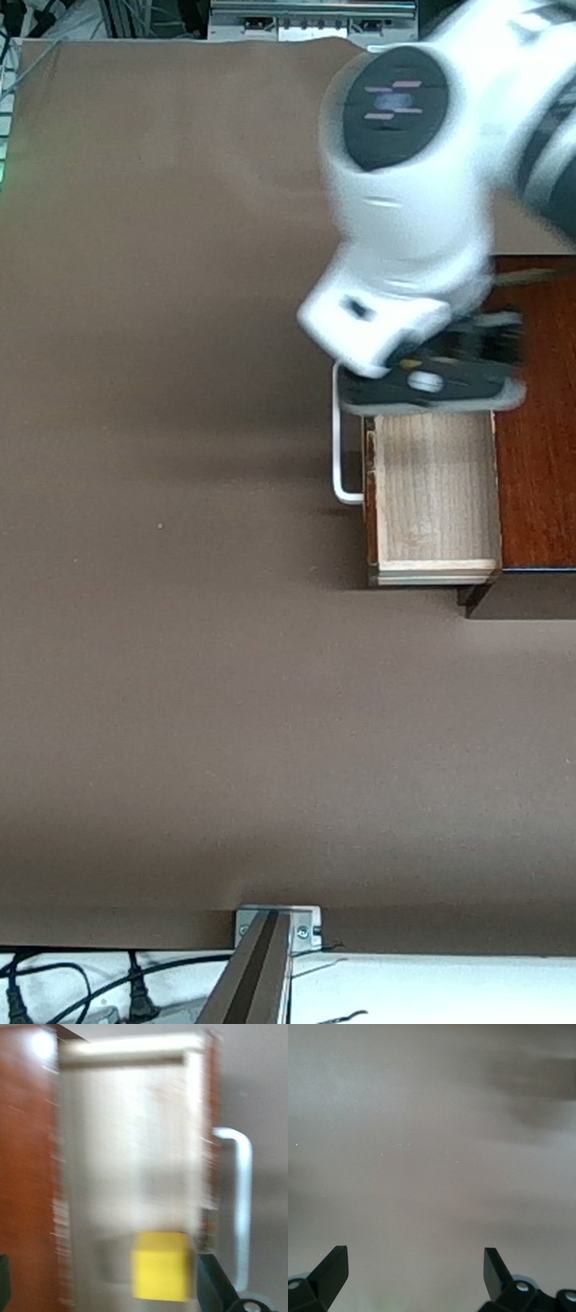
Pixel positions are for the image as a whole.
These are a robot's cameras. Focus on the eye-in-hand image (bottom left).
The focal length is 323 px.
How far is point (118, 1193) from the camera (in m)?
0.31
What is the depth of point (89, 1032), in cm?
44.6
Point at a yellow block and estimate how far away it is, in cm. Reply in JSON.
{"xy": [160, 1265], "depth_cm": 26.1}
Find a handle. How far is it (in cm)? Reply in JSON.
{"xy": [242, 1197], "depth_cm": 43.8}
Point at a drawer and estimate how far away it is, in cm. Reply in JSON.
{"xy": [130, 1155], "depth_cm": 30.2}
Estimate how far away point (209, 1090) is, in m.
0.24
